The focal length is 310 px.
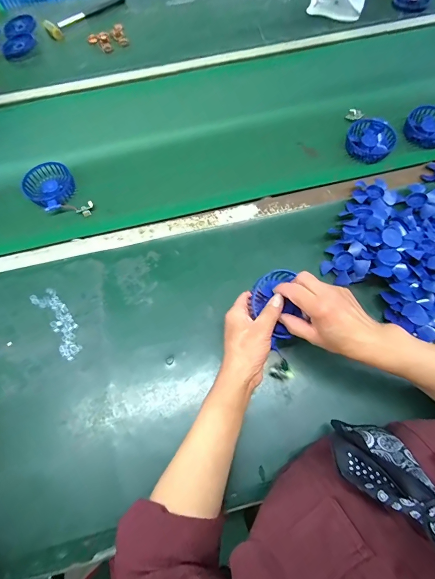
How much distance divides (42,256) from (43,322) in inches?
4.76

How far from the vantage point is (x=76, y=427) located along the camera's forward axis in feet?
1.418

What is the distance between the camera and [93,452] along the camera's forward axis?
423 millimetres

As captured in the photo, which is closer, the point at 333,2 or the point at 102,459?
the point at 102,459

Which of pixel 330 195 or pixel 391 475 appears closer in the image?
pixel 391 475

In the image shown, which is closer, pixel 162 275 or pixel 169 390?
pixel 169 390

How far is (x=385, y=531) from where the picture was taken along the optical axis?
0.243 metres

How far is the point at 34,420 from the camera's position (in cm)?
43.7

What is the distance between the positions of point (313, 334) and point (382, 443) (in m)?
0.127

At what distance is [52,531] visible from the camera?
39.3cm

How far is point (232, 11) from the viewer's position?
802 millimetres

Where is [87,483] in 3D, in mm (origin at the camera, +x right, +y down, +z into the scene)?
(-166, 248, 412)

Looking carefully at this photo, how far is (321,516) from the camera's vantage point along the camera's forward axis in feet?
0.873

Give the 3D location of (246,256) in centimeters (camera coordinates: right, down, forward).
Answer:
(4.8, -5.6, 51.6)

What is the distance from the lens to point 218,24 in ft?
2.589

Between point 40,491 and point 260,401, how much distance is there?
304mm

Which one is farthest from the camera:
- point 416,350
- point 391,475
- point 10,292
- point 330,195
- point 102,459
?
point 330,195

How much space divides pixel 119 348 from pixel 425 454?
0.384 m

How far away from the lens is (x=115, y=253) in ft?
1.733

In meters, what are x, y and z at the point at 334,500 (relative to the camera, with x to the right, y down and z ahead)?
(0.099, 0.177, 0.273)

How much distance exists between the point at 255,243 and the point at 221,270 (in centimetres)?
7.4

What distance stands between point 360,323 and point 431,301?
0.620 feet

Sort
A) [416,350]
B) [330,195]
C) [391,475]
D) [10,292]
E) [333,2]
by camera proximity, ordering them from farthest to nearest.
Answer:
[333,2], [330,195], [10,292], [416,350], [391,475]
